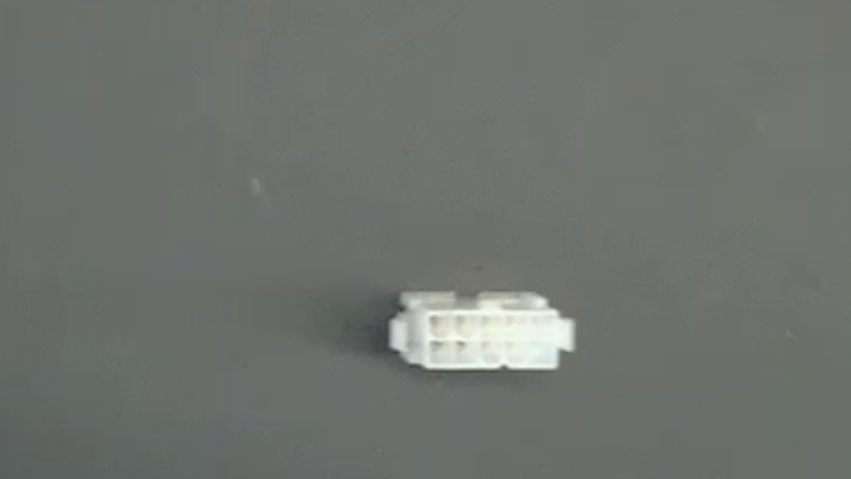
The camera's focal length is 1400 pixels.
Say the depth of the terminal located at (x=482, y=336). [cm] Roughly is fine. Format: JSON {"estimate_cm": 24}
